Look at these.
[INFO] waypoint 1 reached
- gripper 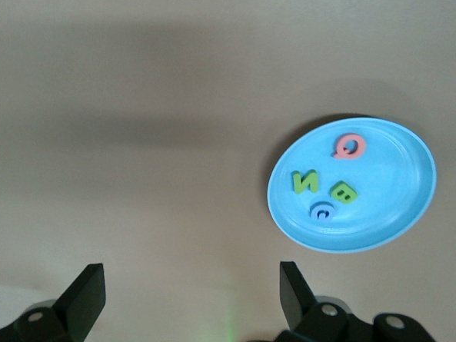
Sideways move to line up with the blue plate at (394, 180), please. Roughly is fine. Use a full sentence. To line the gripper up with the blue plate at (394, 180), it needs to move 25 cm right.
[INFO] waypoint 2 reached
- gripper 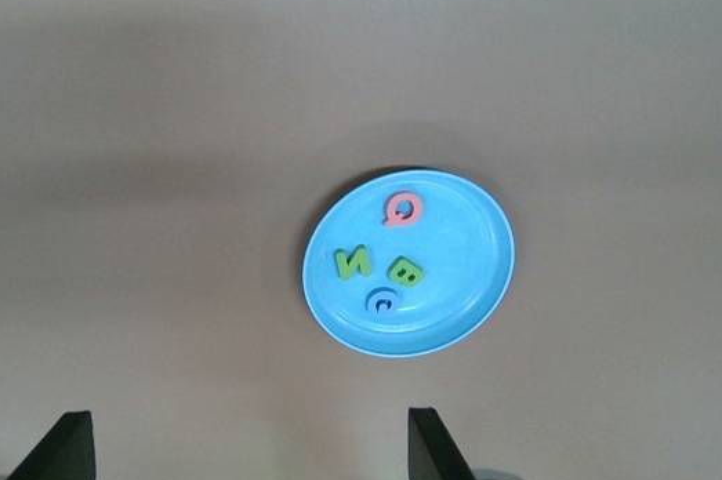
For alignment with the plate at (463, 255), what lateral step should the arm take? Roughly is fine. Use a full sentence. The TCP must translate sideways to align with the plate at (463, 255), by 19 cm right.
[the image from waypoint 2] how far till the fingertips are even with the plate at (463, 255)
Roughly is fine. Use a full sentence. Ignoring sideways offset, the plate at (463, 255) is ahead of the fingertips along the gripper's pointing direction by 35 cm.
